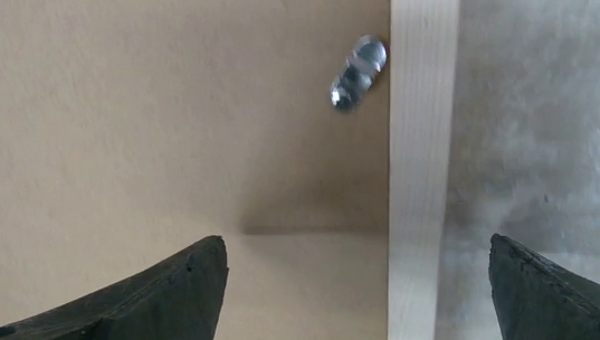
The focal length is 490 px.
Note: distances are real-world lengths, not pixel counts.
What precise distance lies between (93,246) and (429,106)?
0.141 metres

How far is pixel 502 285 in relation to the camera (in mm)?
130

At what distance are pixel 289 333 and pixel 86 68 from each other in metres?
0.120

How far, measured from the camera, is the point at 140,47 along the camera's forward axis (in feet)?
0.499

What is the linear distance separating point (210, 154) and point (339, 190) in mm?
44

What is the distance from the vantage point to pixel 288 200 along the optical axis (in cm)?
16.3

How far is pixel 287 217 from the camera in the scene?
0.546 feet

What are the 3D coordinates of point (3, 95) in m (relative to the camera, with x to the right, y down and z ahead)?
(-0.099, -0.025, 0.176)

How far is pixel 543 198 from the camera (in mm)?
135

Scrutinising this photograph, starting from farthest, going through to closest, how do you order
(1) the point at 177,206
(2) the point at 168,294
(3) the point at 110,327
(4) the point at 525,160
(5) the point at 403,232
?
(1) the point at 177,206
(5) the point at 403,232
(4) the point at 525,160
(2) the point at 168,294
(3) the point at 110,327

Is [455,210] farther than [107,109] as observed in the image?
No

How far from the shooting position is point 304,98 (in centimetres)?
14.3

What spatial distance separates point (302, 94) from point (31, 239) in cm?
13.1

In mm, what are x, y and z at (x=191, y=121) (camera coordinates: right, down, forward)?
(-34, -15, 159)

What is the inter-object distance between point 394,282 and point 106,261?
11.4 cm

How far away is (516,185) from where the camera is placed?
13.5 cm

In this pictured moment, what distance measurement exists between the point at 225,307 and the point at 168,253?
3.1 centimetres

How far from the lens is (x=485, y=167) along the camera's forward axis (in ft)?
0.447

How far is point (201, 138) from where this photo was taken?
0.528 feet

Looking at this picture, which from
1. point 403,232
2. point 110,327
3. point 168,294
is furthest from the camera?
point 403,232

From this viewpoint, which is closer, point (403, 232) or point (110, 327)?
point (110, 327)

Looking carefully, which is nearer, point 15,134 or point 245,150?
point 245,150

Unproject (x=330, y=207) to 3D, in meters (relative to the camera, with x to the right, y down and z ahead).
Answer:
(0.010, 0.012, 0.159)
